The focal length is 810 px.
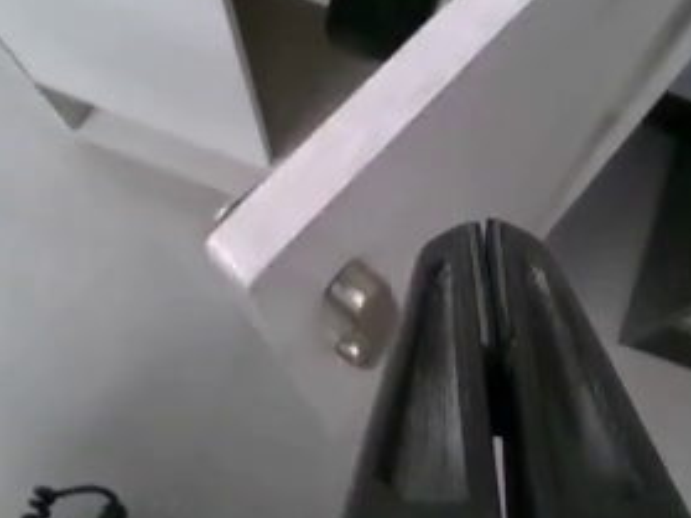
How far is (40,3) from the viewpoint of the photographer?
0.71 meters

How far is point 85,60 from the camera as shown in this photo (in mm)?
800

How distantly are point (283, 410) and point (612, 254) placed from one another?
18.27 inches

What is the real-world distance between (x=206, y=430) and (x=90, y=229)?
29.0 centimetres

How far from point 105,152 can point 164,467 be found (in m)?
0.40

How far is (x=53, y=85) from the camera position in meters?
0.90

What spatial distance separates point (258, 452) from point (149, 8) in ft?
1.83

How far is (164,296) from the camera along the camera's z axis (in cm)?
103.8

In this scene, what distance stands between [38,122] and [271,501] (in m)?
0.56

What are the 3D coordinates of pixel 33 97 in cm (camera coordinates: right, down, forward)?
(-39.2, -20.3, 108.5)

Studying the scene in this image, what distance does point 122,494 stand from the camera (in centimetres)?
99.9

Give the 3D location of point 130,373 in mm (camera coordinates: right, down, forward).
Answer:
(-261, 141, 1024)

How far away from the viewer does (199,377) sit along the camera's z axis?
3.351 ft

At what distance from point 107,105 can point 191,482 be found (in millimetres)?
449

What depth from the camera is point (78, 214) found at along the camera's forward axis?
3.470ft

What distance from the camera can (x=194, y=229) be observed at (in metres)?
1.05

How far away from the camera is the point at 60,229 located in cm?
105.5

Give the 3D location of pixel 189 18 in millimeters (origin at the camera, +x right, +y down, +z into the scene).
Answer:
(-117, -182, 642)
